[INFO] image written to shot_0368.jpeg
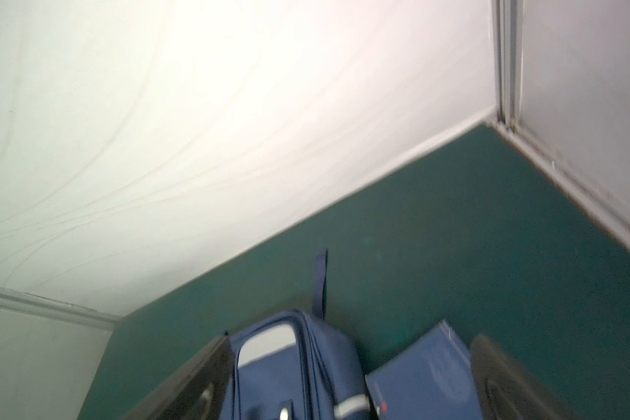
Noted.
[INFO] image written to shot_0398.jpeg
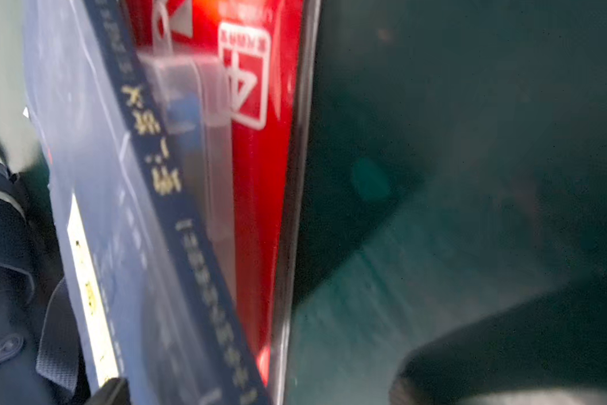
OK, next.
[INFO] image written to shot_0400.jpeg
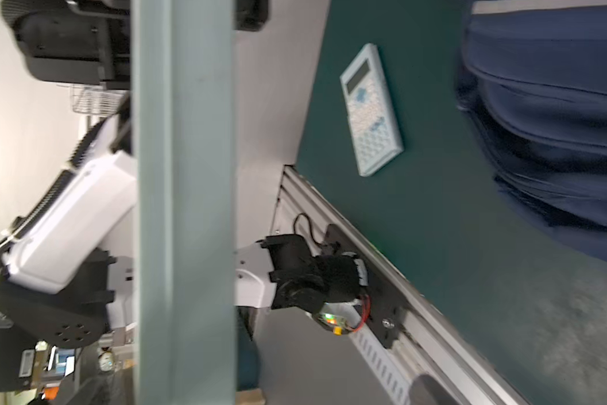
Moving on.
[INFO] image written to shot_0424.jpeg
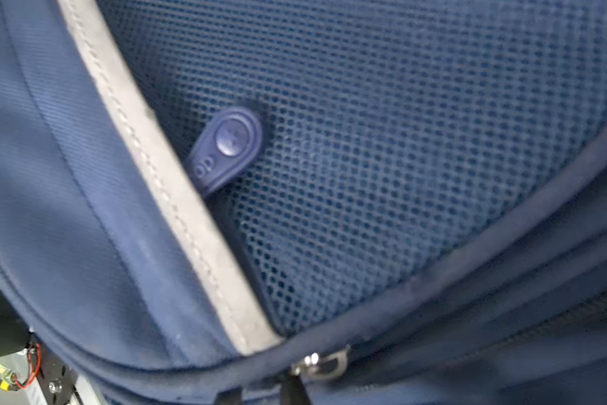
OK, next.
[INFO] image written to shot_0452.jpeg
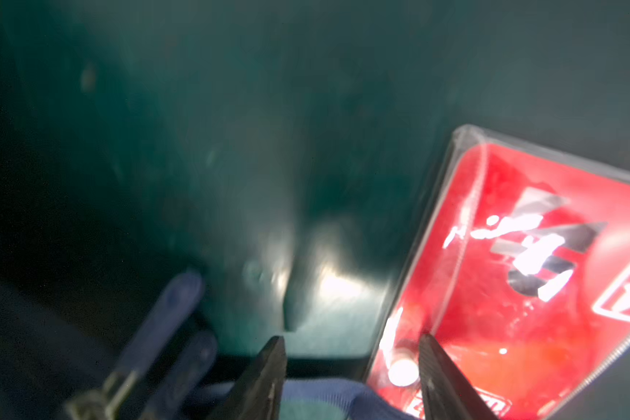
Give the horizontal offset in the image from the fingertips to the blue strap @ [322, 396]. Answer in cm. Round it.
1 cm left
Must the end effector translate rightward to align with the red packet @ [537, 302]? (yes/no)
yes
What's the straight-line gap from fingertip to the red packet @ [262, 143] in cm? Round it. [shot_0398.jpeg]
6 cm
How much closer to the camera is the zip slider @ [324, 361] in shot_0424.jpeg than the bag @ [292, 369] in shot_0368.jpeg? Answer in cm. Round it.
24 cm
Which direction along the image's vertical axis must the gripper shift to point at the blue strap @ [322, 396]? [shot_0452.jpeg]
down
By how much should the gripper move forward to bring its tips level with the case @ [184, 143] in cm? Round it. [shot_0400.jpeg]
3 cm
